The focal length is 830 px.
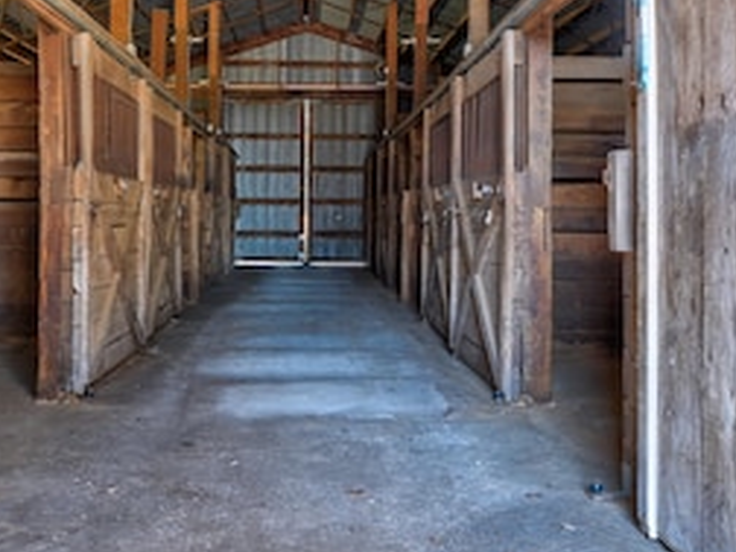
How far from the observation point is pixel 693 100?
2.74 metres

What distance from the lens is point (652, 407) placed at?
123 inches

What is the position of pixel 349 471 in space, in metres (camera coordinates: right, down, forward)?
(-0.10, 0.87, 3.82)

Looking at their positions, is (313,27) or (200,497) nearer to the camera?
(200,497)

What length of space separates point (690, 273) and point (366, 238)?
50.7ft

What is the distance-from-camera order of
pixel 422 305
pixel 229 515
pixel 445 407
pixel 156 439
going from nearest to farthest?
pixel 229 515
pixel 156 439
pixel 445 407
pixel 422 305

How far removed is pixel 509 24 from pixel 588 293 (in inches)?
108

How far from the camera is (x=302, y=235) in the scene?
19786 millimetres

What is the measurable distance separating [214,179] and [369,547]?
1075 cm

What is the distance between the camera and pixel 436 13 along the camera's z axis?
17.9m

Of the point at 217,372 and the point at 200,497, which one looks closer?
the point at 200,497

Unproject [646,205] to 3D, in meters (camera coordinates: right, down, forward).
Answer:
(0.99, -0.26, 3.09)

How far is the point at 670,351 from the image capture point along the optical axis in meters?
2.99

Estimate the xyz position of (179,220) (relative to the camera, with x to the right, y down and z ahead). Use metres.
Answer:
(-2.12, -0.63, 9.14)

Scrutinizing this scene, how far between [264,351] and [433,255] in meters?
2.15

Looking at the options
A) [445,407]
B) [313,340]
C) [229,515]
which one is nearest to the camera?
[229,515]

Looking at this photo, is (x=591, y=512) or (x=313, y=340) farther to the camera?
(x=313, y=340)

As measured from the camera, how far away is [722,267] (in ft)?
8.51

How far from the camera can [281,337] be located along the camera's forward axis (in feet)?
26.1

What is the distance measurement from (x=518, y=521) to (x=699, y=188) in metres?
1.40

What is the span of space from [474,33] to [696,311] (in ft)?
16.9

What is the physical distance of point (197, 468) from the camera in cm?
383

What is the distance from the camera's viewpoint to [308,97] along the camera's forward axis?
19.6m
